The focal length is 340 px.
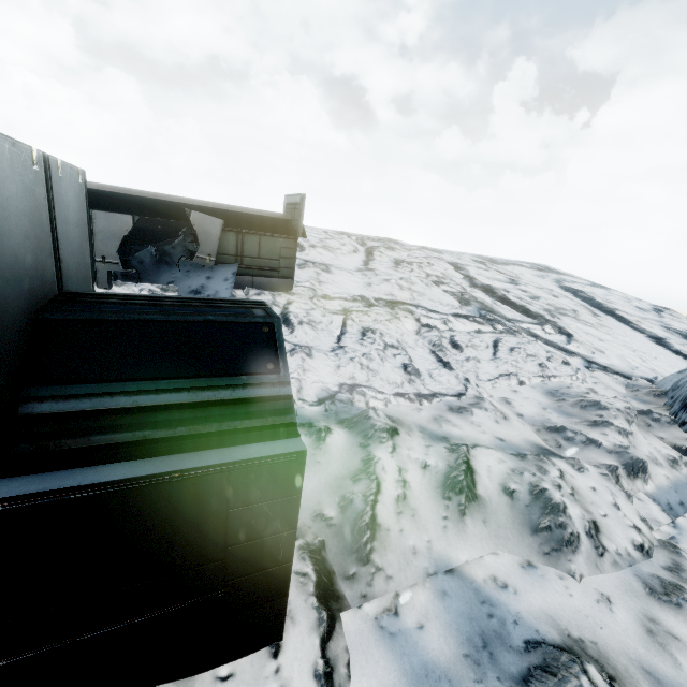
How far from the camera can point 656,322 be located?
2705 centimetres

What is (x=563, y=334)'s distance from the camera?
19.1 m

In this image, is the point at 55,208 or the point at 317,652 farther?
the point at 317,652

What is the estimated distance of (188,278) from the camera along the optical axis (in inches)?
534

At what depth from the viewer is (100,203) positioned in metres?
12.2

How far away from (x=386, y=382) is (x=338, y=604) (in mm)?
6491

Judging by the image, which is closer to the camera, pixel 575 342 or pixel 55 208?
pixel 55 208

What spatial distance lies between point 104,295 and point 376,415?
223 inches

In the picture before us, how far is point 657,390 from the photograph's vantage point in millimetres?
13367

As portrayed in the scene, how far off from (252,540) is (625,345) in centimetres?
2410

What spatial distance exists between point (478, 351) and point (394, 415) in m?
7.15

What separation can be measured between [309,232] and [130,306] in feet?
90.2

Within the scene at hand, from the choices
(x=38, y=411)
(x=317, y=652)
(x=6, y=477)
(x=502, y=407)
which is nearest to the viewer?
(x=6, y=477)

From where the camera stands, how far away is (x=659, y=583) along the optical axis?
582 cm

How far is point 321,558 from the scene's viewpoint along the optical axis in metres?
5.13

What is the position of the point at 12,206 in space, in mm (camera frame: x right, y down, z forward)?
(-2442, -1009, 2533)

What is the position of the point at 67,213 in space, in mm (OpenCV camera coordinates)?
(-3137, -1480, 3898)

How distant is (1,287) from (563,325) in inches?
931

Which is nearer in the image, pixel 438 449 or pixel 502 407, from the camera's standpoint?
pixel 438 449

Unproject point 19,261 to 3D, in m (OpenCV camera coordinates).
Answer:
(-2.50, -0.63, 2.65)

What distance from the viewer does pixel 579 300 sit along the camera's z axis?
2925cm

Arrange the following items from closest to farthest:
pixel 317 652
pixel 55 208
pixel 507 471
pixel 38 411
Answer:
pixel 38 411 → pixel 55 208 → pixel 317 652 → pixel 507 471

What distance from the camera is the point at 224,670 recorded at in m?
3.63
